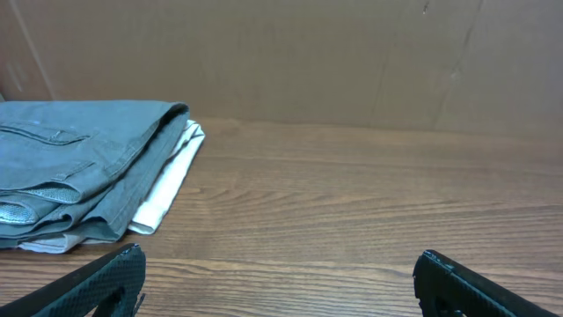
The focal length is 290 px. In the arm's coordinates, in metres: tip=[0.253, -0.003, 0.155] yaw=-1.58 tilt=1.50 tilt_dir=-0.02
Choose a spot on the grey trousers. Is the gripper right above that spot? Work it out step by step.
Grey trousers: pixel (84, 149)
Where the gripper would land: below the image
Error right in the image ≈ -0.222 m
Error up in the image ≈ 0.226 m
Image right, in the arm's axes = (cos(yaw), sin(yaw)) = (cos(-1.58), sin(-1.58)) = (-0.009, -1.000)
Image up, in the arm's axes = (-sin(yaw), cos(yaw)) = (1.000, -0.009)
Move = error right × image right + error up × image up = -0.222 × (-0.009, -1.000) + 0.226 × (1.000, -0.009) = (0.228, 0.220) m
Goal = tip + move = (0.253, -0.003) + (0.228, 0.220) = (0.481, 0.217) m
Length of the move = √(0.228² + 0.220²) = 0.317 m
Lined up (within 0.02 m)? 0.317 ≥ 0.02, so no
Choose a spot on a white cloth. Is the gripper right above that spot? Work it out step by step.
White cloth: pixel (153, 210)
Where the gripper would land: below the image
Error right in the image ≈ -0.138 m
Error up in the image ≈ 0.194 m
Image right, in the arm's axes = (cos(yaw), sin(yaw)) = (cos(-1.58), sin(-1.58)) = (-0.009, -1.000)
Image up, in the arm's axes = (-sin(yaw), cos(yaw)) = (1.000, -0.009)
Move = error right × image right + error up × image up = -0.138 × (-0.009, -1.000) + 0.194 × (1.000, -0.009) = (0.195, 0.136) m
Goal = tip + move = (0.253, -0.003) + (0.195, 0.136) = (0.448, 0.133) m
Length of the move = √(0.195² + 0.136²) = 0.238 m
Lined up (within 0.02 m)? 0.238 ≥ 0.02, so no
